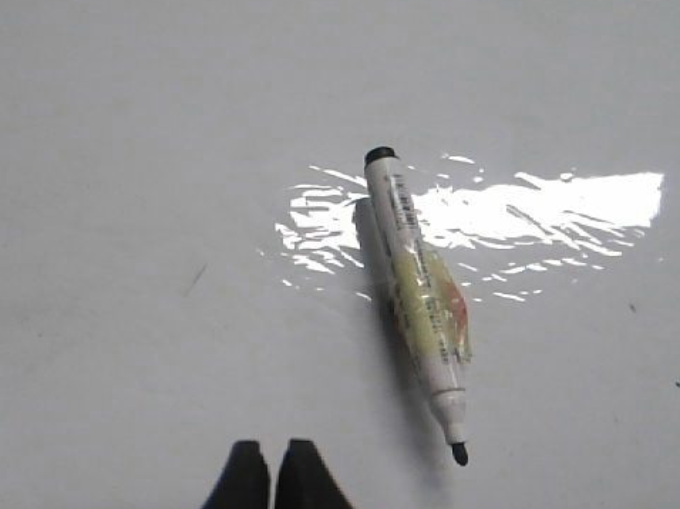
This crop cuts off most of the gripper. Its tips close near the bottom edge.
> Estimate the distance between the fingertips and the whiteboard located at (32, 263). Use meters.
I'd put it at 0.213 m.
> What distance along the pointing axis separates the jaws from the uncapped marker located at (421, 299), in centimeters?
Estimated 14.8 cm.
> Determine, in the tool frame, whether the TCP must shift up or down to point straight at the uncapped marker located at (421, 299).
The gripper should go down.
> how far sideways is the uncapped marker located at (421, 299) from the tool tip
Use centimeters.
Probably 5.9 cm right.
